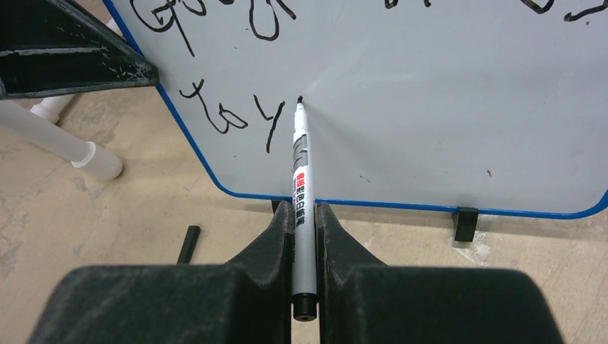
In the comparison between the surface at (564,106) and the surface at (171,185), the closer to the camera is the surface at (564,106).
Looking through the camera, the surface at (169,155) is about 38.0 cm away.
A string stretched from the surface at (564,106) to the surface at (453,126) would measure 5.4 cm.
Seen from the camera, the surface at (52,192) lies at a depth of 41.6 cm.
Measured in 3D, the distance from the surface at (460,163) to the surface at (169,155) is 32.3 cm.
Looking through the camera, the surface at (453,126) is about 18.6 cm away.
Along the camera's viewing axis, the surface at (460,163) is 20.4 cm out.
